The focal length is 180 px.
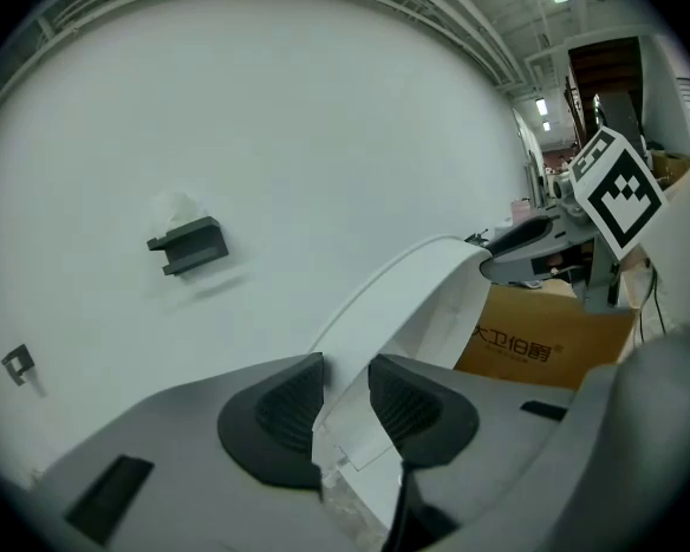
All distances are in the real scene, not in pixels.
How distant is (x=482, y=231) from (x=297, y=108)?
129.5 centimetres

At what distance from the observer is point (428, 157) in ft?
2.37

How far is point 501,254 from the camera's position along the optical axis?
0.15 m

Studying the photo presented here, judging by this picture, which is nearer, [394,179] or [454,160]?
[394,179]

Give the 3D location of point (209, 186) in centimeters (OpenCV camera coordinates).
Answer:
(-37.1, -24.3, 38.4)

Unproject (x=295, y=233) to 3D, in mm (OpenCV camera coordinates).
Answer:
(-148, -128, 515)

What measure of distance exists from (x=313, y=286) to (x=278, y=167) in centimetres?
38.5

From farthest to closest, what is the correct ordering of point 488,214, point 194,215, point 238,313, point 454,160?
point 488,214 → point 454,160 → point 238,313 → point 194,215

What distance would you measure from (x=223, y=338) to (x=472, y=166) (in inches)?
62.82

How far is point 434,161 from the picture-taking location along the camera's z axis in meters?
0.74

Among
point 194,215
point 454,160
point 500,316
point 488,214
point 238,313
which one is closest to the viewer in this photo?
point 194,215

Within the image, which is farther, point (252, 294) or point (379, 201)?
point (379, 201)

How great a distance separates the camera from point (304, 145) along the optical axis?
0.48m

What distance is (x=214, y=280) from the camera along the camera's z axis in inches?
16.97

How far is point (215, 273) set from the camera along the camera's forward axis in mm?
430

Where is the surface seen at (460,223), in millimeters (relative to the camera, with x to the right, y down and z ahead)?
(660, -294, 890)

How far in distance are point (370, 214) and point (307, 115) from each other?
0.41 meters

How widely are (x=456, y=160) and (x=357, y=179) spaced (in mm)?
753

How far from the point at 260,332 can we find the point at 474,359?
92.5 centimetres

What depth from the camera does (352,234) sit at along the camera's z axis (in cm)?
60.0

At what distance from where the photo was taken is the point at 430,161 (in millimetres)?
730

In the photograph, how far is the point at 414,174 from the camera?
69.0 centimetres
